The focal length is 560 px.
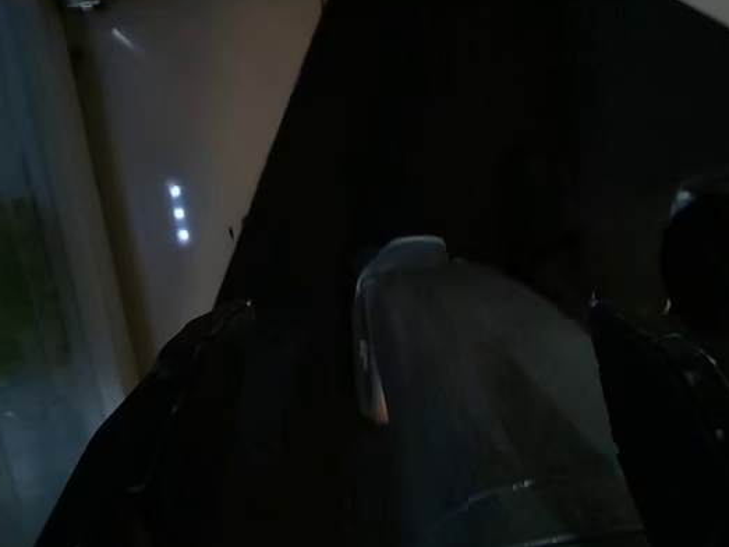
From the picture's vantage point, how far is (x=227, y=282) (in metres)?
0.575

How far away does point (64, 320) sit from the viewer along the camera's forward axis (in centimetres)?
46.5

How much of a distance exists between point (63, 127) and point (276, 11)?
0.751 ft

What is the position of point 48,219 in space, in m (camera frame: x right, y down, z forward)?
(-0.257, -0.044, 0.457)

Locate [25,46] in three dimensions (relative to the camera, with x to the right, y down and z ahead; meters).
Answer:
(-0.270, -0.181, 0.443)

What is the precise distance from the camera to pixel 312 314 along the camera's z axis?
60.2 cm

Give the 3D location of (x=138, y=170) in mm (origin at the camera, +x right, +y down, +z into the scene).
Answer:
(-220, -100, 546)

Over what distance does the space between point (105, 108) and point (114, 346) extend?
227 millimetres

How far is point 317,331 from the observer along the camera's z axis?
0.604 metres

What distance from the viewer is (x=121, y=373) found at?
540 millimetres

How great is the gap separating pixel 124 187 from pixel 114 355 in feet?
0.524

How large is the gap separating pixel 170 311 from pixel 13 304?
0.557 feet

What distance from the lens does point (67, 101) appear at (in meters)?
0.494

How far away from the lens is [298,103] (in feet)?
1.862

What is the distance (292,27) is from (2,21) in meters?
0.249

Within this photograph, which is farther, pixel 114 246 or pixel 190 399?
pixel 114 246

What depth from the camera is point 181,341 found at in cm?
9.1

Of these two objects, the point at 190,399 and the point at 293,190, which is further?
the point at 293,190

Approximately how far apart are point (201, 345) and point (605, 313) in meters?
0.072

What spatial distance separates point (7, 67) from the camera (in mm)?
424

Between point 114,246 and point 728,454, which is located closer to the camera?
point 728,454
